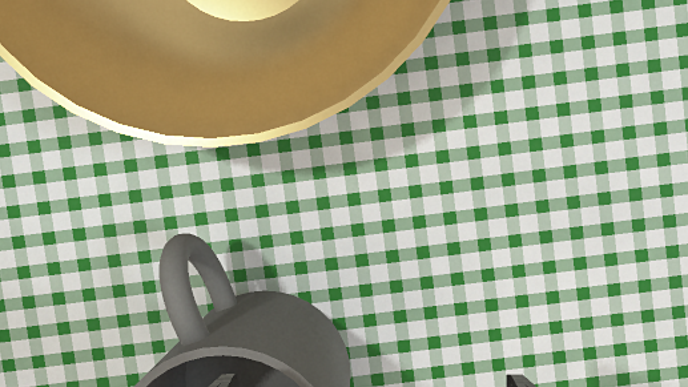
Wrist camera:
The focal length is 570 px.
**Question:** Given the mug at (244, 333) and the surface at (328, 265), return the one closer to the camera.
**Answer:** In this photo, of the mug at (244, 333) and the surface at (328, 265), the one closer to the camera is the mug at (244, 333).

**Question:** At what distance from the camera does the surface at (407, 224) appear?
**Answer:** Relative to the camera, the surface at (407, 224) sits at a depth of 259 millimetres.

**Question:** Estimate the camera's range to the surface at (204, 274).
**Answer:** The estimated depth of the surface at (204, 274) from the camera is 239 millimetres.

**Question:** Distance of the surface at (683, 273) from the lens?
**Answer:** The surface at (683, 273) lies at roughly 255 millimetres from the camera.

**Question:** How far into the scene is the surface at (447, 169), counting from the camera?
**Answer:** The estimated depth of the surface at (447, 169) from the camera is 257 millimetres.

